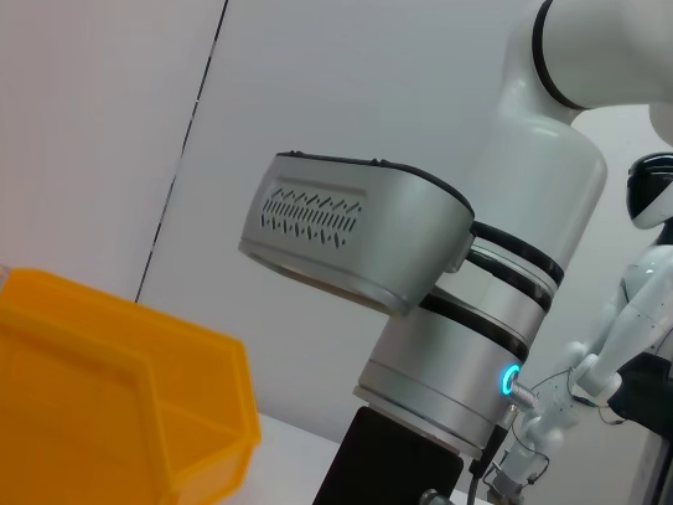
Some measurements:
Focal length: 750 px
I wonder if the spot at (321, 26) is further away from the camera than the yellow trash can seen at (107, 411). Yes
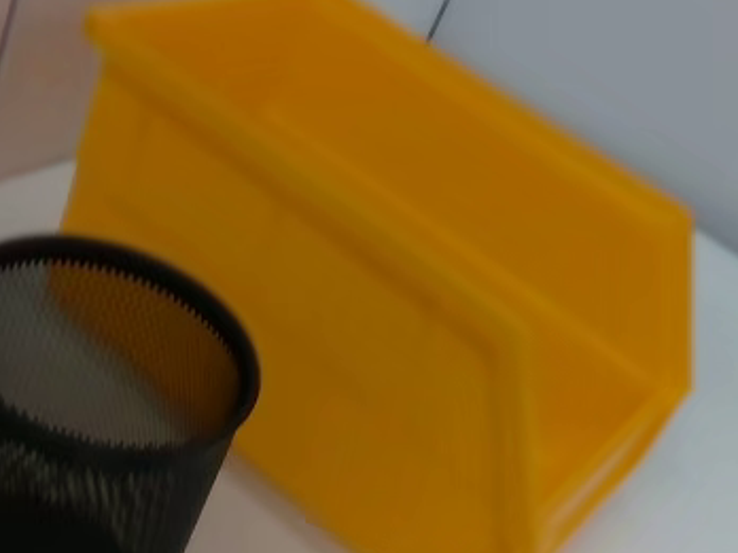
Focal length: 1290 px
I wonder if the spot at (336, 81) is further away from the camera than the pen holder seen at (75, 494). Yes
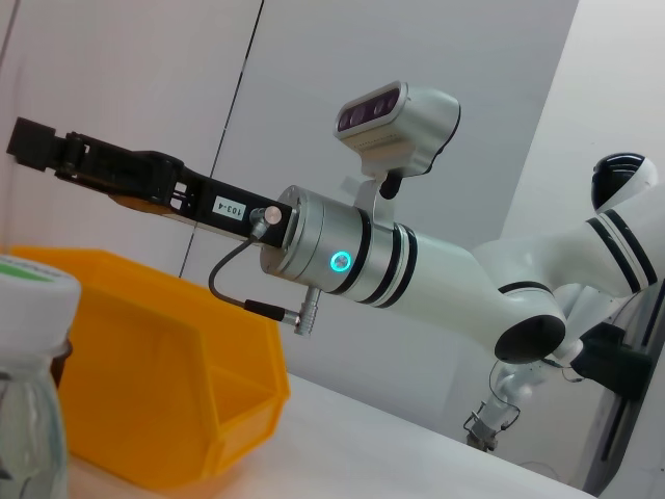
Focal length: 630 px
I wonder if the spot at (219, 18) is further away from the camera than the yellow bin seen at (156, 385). Yes
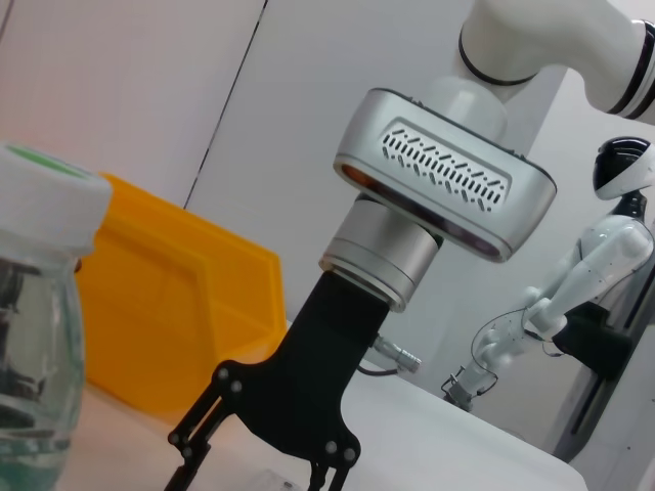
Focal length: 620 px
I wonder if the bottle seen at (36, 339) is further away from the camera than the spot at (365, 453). No
